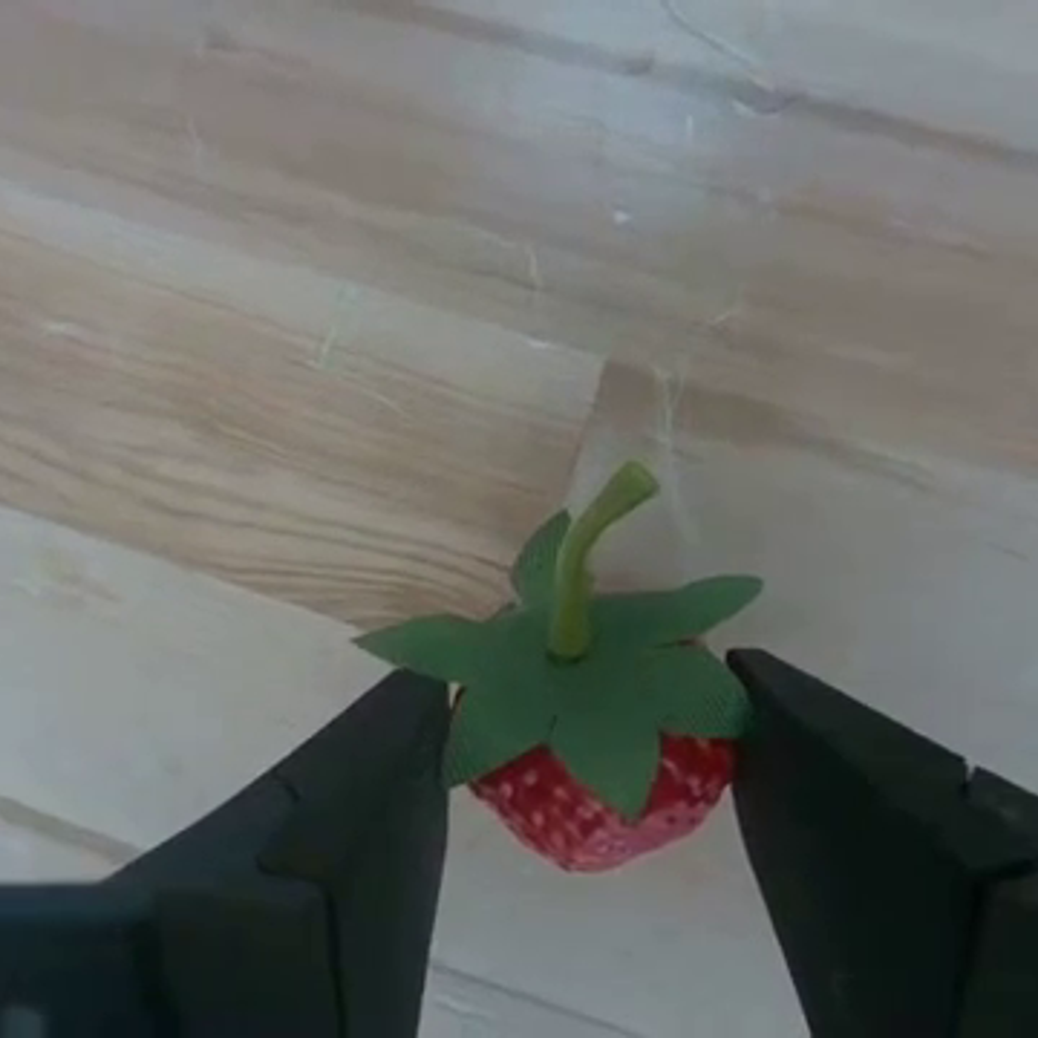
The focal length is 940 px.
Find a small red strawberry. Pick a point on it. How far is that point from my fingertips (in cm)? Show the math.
Where the fingertips would meet: pixel (589, 683), depth ≈ 10.9 cm
Small red strawberry: pixel (601, 707), depth ≈ 9.5 cm
Ahead = object depth - fingertip depth = 9.5 - 10.9 = -1.4 cm
Right of the fingertips ≈ 0.0 cm
Down from the fingertips ≈ 0.0 cm
Distance = sqrt(ahead^2 + right^2 + down^2) = sqrt((-1.4)^2 + 0.0^2 + 0.0^2) = 1.4 cm
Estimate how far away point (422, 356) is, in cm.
12.0
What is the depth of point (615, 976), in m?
0.128
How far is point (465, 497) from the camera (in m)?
0.122
